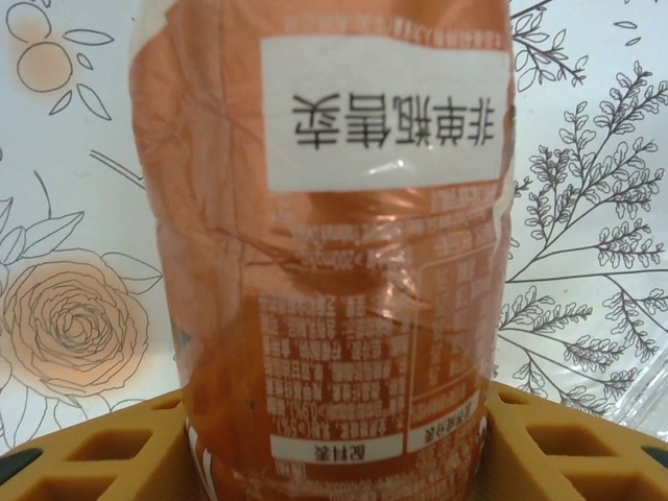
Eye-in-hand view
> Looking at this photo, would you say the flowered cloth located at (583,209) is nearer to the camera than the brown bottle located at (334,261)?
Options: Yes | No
No
